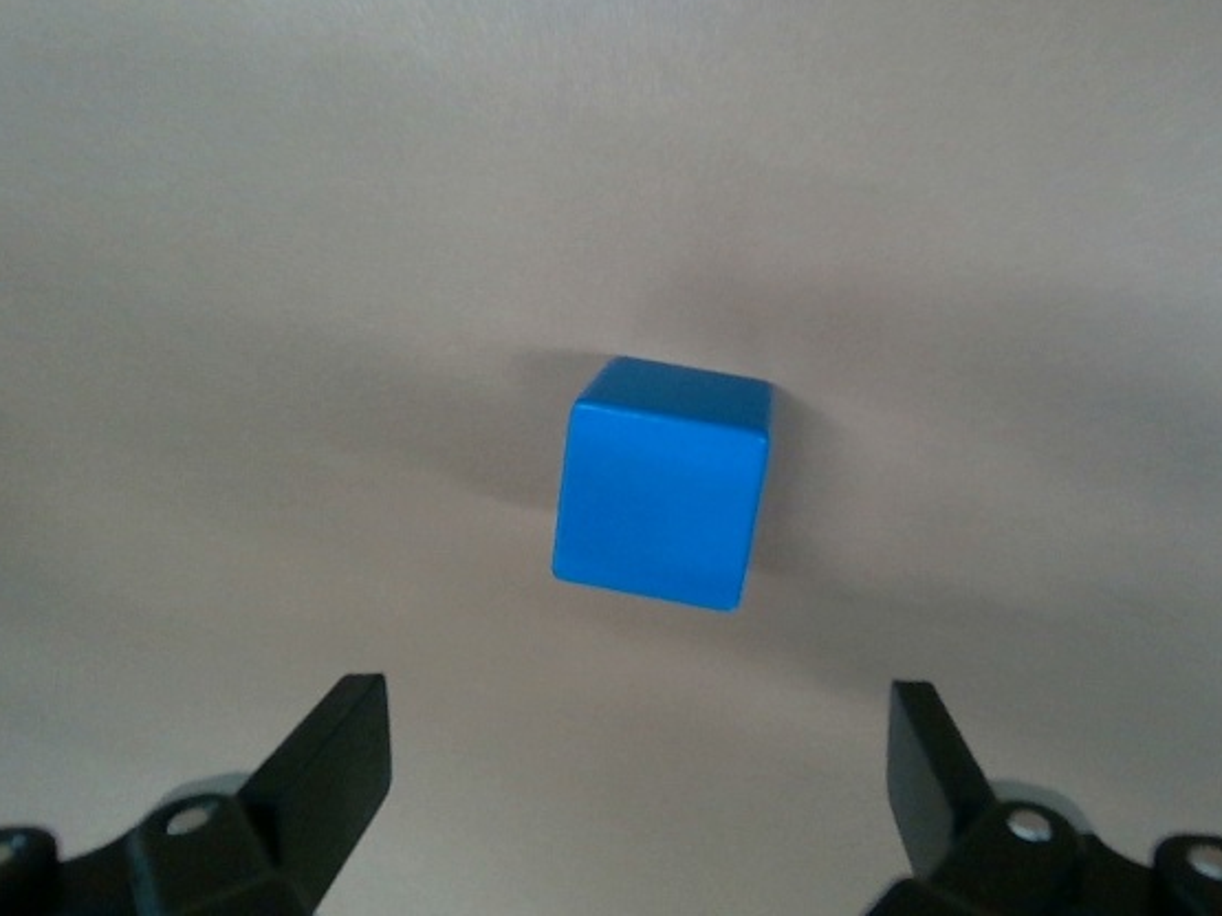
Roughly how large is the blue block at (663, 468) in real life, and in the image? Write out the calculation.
Real span ≈ 6.2 cm
Endpoints: (641, 593), (681, 368)
Span in the image = √((681 − 641)² + (593 − 368)²) = 229 px
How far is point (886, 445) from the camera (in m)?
0.248
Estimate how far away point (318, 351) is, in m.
0.256
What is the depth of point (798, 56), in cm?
22.1
